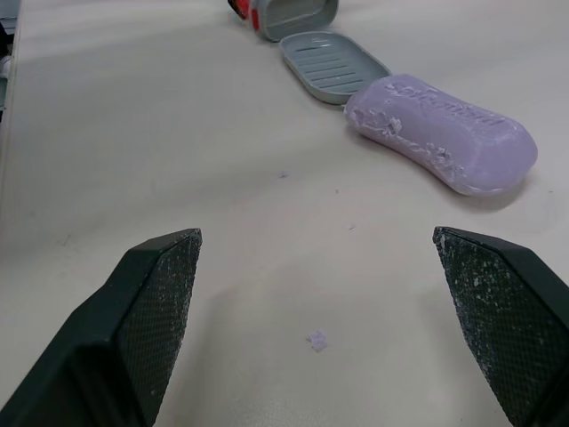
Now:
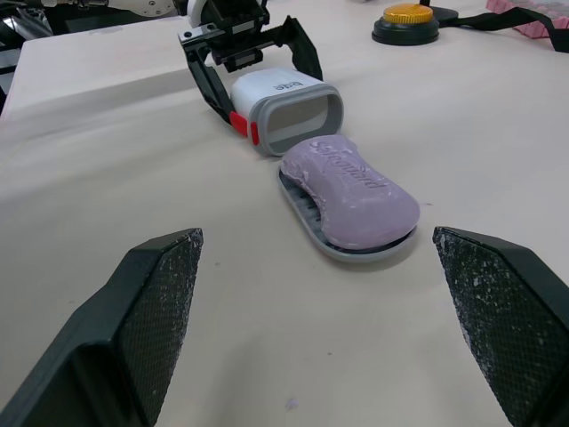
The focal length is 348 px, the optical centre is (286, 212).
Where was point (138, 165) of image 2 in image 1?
[148, 38]
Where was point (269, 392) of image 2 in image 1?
[263, 171]
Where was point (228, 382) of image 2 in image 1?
[232, 163]
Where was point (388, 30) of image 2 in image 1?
out of view
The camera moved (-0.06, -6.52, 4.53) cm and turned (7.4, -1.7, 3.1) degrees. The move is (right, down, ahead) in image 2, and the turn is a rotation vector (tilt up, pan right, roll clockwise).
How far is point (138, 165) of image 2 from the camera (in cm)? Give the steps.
Match in image 1: (148, 38)
Lens distortion: small
Corrected for the turn = (148, 38) rotated by (-7.4, 1.7, -3.1) degrees = (159, 99)
Disparity in y = 99 - 165 = -66 px
Pixels from centre = 99 - 212 = -113 px
Depth = (focal length * move down - pixels from centre * move ahead) / disparity = (348 * (-6.52) - (-113) * 4.53) / (-66) = (-2268.96 - (-511.89)) / (-66) = -1757.07 / (-66) = 26.6 cm
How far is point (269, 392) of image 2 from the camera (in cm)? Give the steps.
Match in image 1: (263, 171)
Lens distortion: small
Corrected for the turn = (263, 171) rotated by (-7.4, 1.7, -3.1) degrees = (273, 217)
Disparity in y = 217 - 392 = -175 px
Pixels from centre = 217 - 212 = 5 px
Depth = (focal length * move down - pixels from centre * move ahead) / disparity = (348 * (-6.52) - 5 * 4.53) / (-175) = (-2268.96 - 22.65) / (-175) = -2291.61 / (-175) = 13.1 cm
